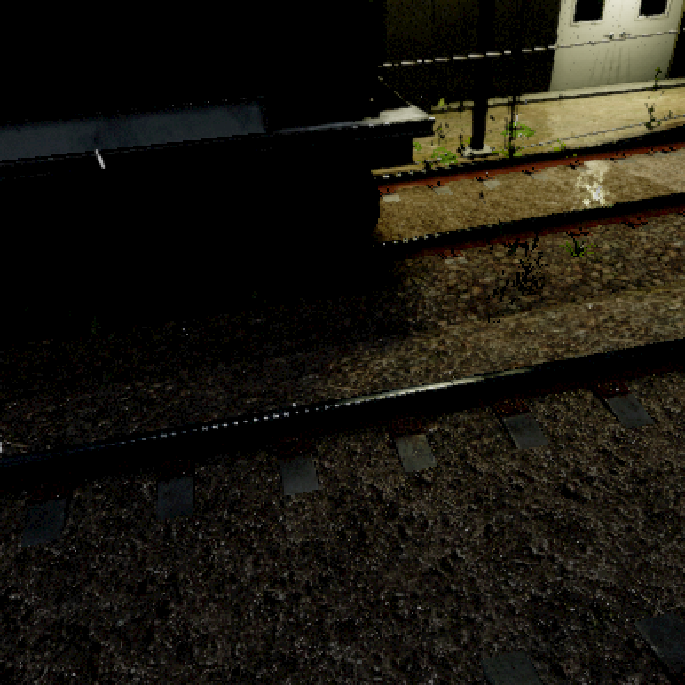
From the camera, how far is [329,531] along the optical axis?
3036 millimetres

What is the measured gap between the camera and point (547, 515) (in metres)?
3.03

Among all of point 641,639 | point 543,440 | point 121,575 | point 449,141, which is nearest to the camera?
point 641,639

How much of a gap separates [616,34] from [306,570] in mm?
14169

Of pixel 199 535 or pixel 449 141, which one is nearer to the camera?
pixel 199 535

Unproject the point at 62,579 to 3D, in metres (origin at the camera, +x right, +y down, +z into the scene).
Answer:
(-1.42, 1.21, 2.90)

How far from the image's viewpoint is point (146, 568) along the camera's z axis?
2917 mm

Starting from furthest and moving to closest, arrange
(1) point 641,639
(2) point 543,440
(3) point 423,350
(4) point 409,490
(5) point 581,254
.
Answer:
(5) point 581,254
(3) point 423,350
(2) point 543,440
(4) point 409,490
(1) point 641,639

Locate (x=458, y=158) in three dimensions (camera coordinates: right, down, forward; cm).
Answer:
(191, -299, 931)

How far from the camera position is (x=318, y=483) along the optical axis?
3321 millimetres

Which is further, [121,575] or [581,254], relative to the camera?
[581,254]

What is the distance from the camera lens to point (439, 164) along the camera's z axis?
912cm

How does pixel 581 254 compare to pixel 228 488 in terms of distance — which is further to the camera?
pixel 581 254

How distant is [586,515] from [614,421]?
84 centimetres

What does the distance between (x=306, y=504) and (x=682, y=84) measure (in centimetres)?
1435

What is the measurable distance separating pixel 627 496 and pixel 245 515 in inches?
83.3

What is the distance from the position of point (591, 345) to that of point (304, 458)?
7.92 feet

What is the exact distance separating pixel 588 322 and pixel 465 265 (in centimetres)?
133

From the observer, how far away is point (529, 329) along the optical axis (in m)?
4.70

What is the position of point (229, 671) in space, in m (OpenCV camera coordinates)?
(-0.49, 1.43, 2.45)

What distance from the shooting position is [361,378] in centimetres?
417

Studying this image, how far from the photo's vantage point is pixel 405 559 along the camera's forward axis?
9.37 ft

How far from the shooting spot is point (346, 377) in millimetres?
4223
